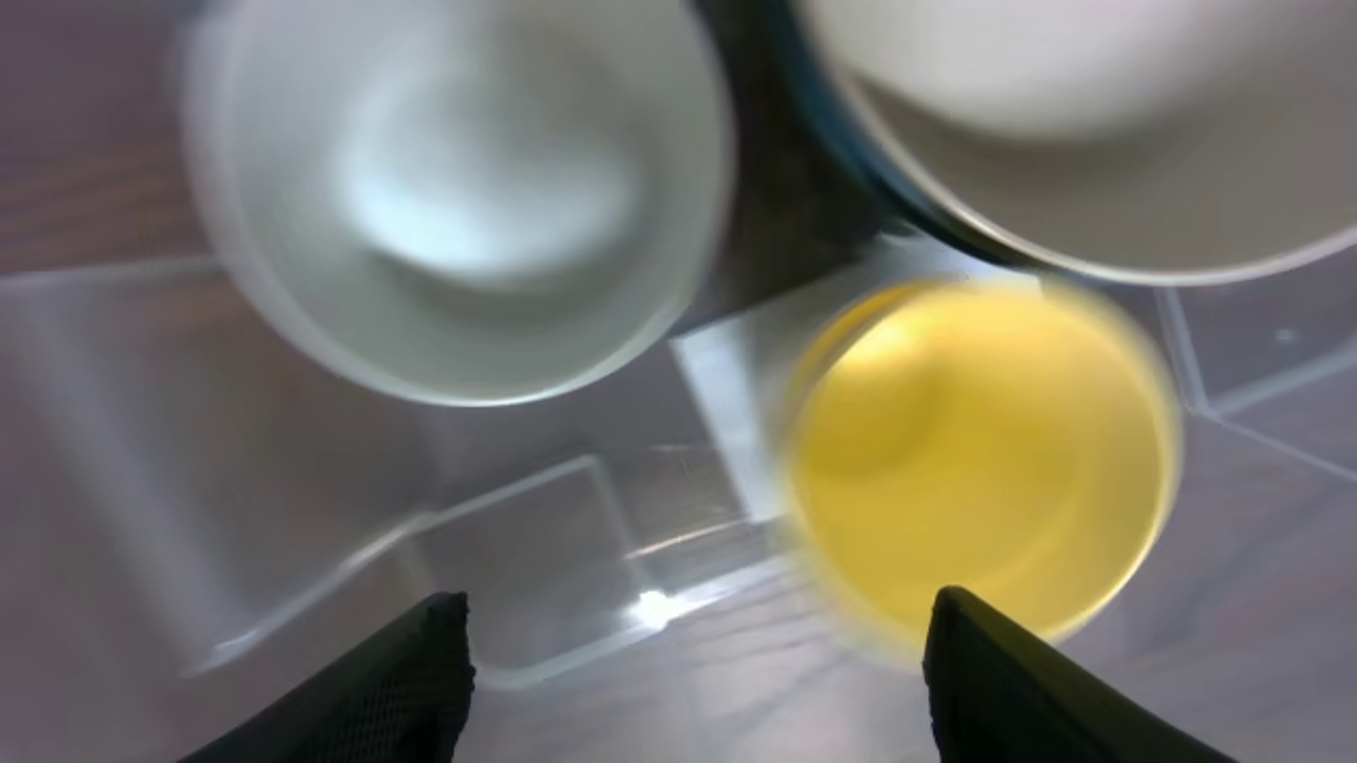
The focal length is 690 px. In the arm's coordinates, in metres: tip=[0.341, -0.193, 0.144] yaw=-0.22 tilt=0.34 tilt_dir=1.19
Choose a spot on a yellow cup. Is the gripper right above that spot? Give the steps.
Yellow cup: at (982, 422)
Spot straight below the gripper: (657, 428)
Gap right in the picture: about 0.084 m
Gap up in the picture: about 0.014 m
Picture right, in the arm's axes = (cos(yaw), sin(yaw)) = (cos(-0.22), sin(-0.22)) = (0.976, -0.218)
Picture up, in the arm's axes = (-sin(yaw), cos(yaw)) = (0.218, 0.976)
Move = gap right * picture right + gap up * picture up = 0.084 * (0.976, -0.218) + 0.014 * (0.218, 0.976) = (0.085, -0.005) m
New position = tip + move = (0.341, -0.193) + (0.085, -0.005) = (0.426, -0.198) m
Length of the move = sqrt(0.085^2 + (-0.005)^2) = 0.085 m
Lined up (within 0.02 m)? 0.085 >= 0.02, so no
